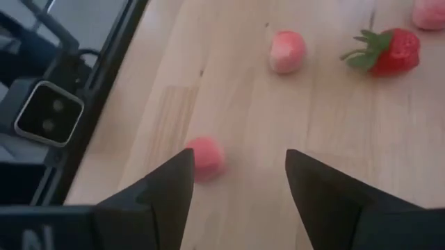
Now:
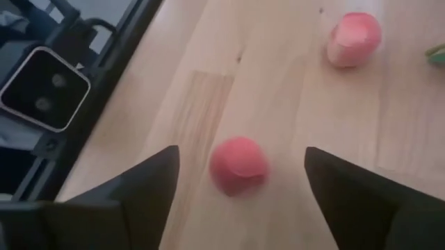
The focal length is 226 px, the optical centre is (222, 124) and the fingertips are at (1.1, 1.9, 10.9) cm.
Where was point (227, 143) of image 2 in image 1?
[191, 143]
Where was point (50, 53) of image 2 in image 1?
[49, 86]
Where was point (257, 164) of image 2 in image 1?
[215, 158]
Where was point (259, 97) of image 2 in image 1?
[219, 103]
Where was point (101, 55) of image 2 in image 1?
[91, 78]
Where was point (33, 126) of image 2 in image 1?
[42, 142]
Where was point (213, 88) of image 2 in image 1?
[183, 99]
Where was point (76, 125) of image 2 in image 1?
[76, 137]
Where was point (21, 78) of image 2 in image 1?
[30, 108]
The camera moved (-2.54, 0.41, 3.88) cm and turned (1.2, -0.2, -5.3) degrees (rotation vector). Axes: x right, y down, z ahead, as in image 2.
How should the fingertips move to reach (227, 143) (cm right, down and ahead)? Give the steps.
In image 1: (191, 143)
Lens distortion: small
Without the rotation = (191, 143) rotated by (-1.2, 0.2, 5.3) degrees = (190, 145)
Disparity in x = 190 - 227 = -37 px
Pixels from centre = 190 - 222 = -32 px
Depth = (focal length · move right - pixels from centre · move ahead) / disparity = (226 · (-2.54) - (-32) · 3.88) / (-37) = (-574.04 - (-124.16)) / (-37) = -449.88 / (-37) = 12.2 cm
Right of the camera = (x - centre x) · depth / focal length = (227 - 222) · 12.2 / 226 = 0.3 cm
Down from the camera = (y - centre y) · depth / focal length = (143 - 124) · 12.2 / 226 = 1.0 cm
From the fingertips = (right, down, depth) - fingertips = (0.3, 1.0, 12.2) - (1.1, 1.9, 10.9) = (-0.8, -0.9, 1.3) cm
Between the fingers? no
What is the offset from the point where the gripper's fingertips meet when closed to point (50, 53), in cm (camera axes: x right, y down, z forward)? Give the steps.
In image 1: (49, 86)
Lens distortion: small
Without the rotation = (49, 86) rotated by (-1.2, 0.2, 5.3) degrees = (55, 75)
Disparity in y = 75 - 53 = 22 px
Pixels from centre = 75 - 124 = -49 px
Depth = (focal length · move down - pixels from centre · move ahead) / disparity = (226 · 0.41 - (-49) · 3.88) / 22 = (92.66 - (-190.12)) / 22 = 282.78 / 22 = 12.9 cm
Right of the camera ≈ -9.9 cm
Down from the camera ≈ -4.2 cm
From the fingertips = (right, down, depth) - fingertips = (-9.9, -4.2, 12.9) - (1.1, 1.9, 10.9) = (-11.0, -6.1, 2.0) cm
Between the fingers? no
